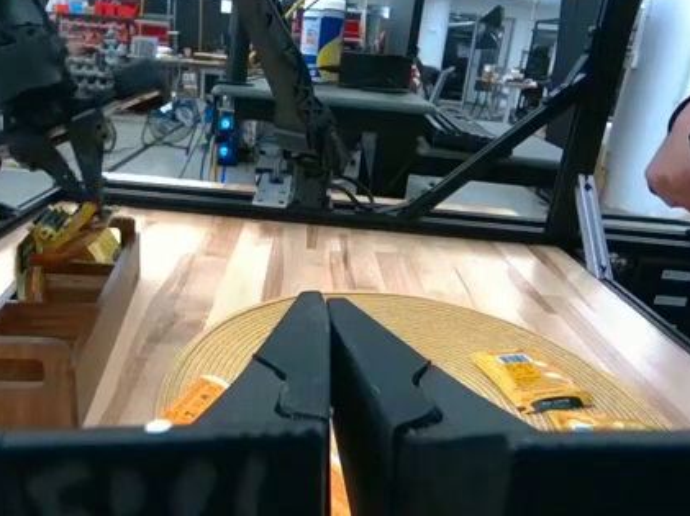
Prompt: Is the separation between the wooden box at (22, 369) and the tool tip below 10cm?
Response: nope

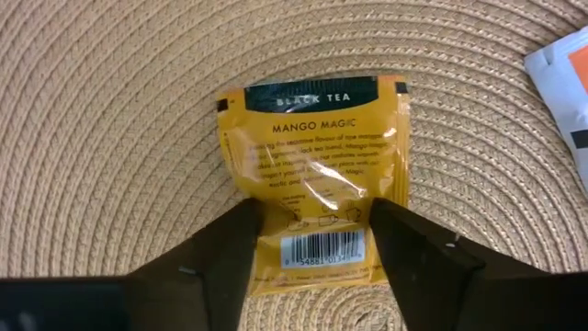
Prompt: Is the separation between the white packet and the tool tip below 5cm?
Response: nope

